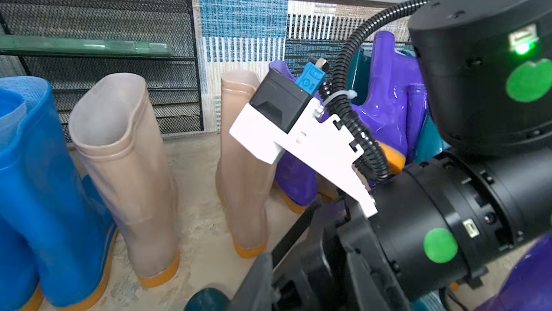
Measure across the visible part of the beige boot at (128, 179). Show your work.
Physical size ≈ 28.8 cm
Edges: (100, 80), (159, 284)
Size in the image = sqrt((159 - 100)^2 + (284 - 80)^2) = 212 px
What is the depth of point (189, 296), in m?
0.376
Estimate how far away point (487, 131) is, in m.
0.104
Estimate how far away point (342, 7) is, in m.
0.703
